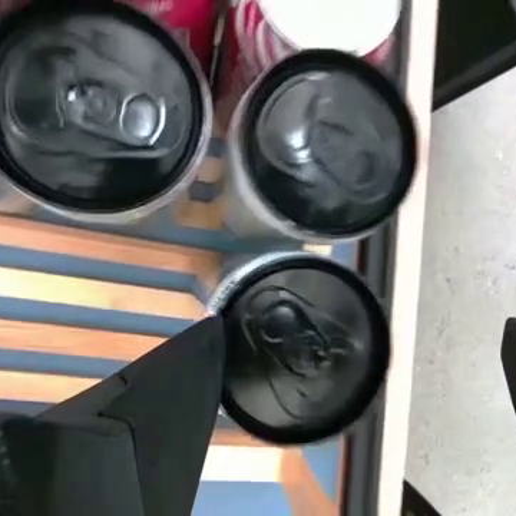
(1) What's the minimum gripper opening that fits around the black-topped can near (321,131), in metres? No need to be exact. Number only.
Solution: 0.05
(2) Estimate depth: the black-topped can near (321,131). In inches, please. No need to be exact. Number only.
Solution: 5
